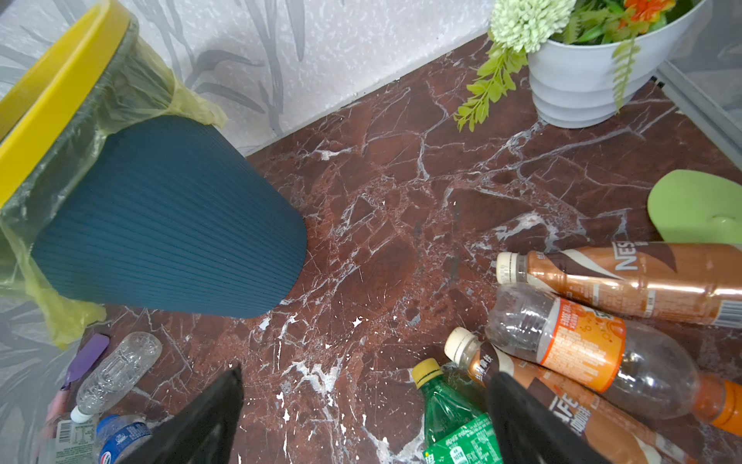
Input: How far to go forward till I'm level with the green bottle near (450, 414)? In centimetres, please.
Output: 8.4cm
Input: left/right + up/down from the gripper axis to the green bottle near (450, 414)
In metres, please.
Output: right by 0.080m; down by 0.159m
